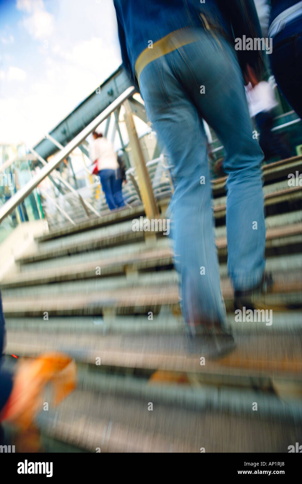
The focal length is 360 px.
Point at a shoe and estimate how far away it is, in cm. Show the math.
Location: (210, 342)
Endpoints: (187, 341), (234, 342)
Span in pixels = √((234 − 187)² + (342 − 341)²) = 47 px
Actual span ≈ 17.0 cm
Depth = focal length × actual span / span in pixels = 360 × 17.0 / 47 = 130.2 cm
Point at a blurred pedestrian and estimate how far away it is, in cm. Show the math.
Location: (264, 116)
Endpoints: (248, 65), (276, 157)
Span in pixels = √((276 − 248)² + (157 − 65)²) = 96 px
Actual span ≈ 104.7 cm
Depth = focal length × actual span / span in pixels = 360 × 104.7 / 96 = 392.6 cm
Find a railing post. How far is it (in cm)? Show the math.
Location: (141, 166)
Endpoints: (124, 101), (153, 217)
Span in pixels = √((153 − 124)² + (217 − 101)²) = 120 px
Actual span ≈ 90.5 cm
Depth = focal length × actual span / span in pixels = 360 × 90.5 / 120 = 271.5 cm
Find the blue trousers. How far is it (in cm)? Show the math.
Location: (185, 146)
Endpoints: (200, 32), (224, 322)
Span in pixels = √((224 − 200)² + (322 − 32)²) = 291 px
Actual span ≈ 110.2 cm
Depth = focal length × actual span / span in pixels = 360 × 110.2 / 291 = 136.3 cm
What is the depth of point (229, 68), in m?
1.338
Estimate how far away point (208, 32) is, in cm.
132.1
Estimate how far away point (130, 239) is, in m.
2.552
